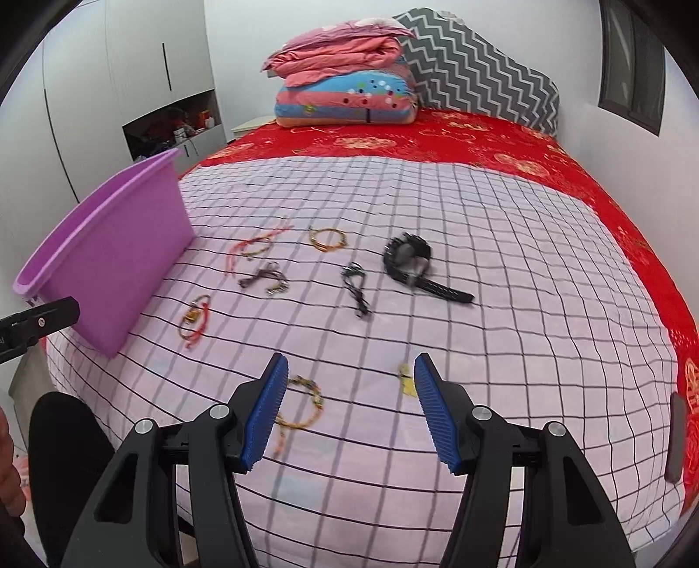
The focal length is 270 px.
What depth does the camera see the spot at (397, 437) at (cm)? Tell me briefly.
=> The camera is 22.6 cm from the spot at (397, 437).
What depth would a depth sensor at the camera report for the spot at (430, 339) (cm)? Tell me briefly.
=> Depth: 29.3 cm.
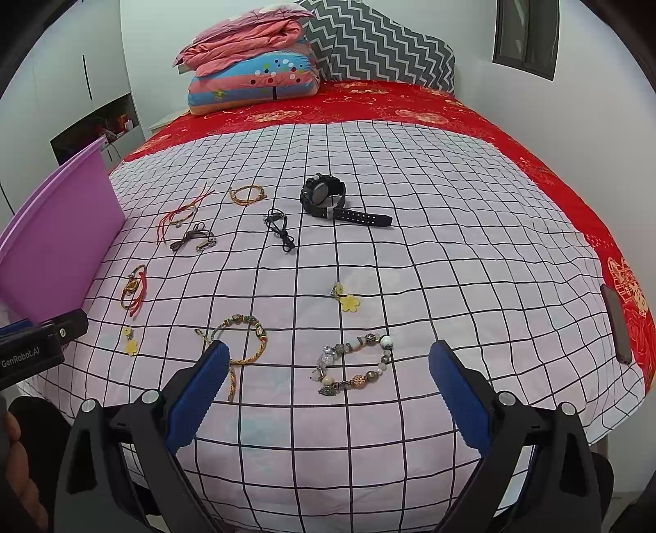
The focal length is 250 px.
What depth does the camera see the spot at (365, 214) at (cm)? Tell me briefly.
=> The camera is 33.0 cm from the spot at (365, 214).
What depth would a depth sensor at the camera report for the spot at (359, 315) (cm)? Tell me briefly.
=> Depth: 25.5 cm.
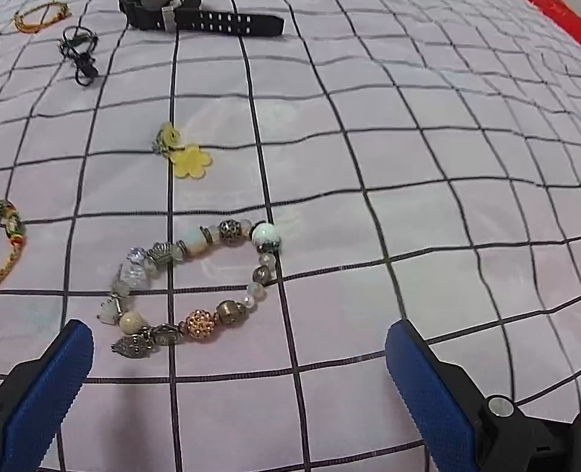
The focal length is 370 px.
What depth does the camera see the spot at (232, 186) at (cm)? Tell me briefly.
=> The camera is 17.6 cm from the spot at (232, 186).
What depth would a depth sensor at the camera report for the spot at (337, 380) (cm)? Tell me briefly.
=> Depth: 13.6 cm.
